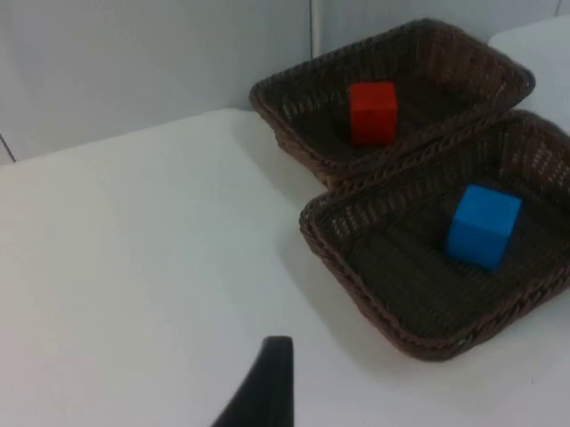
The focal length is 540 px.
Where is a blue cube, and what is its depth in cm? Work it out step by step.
Location: (487, 213)
Endpoints: (469, 261), (494, 191)
Span in the image = √((494 - 469)² + (261 - 191)²) = 74 px
Actual span ≈ 7.0 cm
Distance = focal length × actual span / span in the image = 540 × 7.0 / 74 = 51.1 cm
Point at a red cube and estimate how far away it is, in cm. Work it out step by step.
Location: (372, 100)
Endpoints: (372, 83), (375, 144)
Span in the image = √((375 - 372)² + (144 - 83)²) = 61 px
Actual span ≈ 6.9 cm
Distance = focal length × actual span / span in the image = 540 × 6.9 / 61 = 61.1 cm
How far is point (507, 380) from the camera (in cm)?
46.0
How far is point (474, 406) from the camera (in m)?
0.447
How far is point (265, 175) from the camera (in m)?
0.640
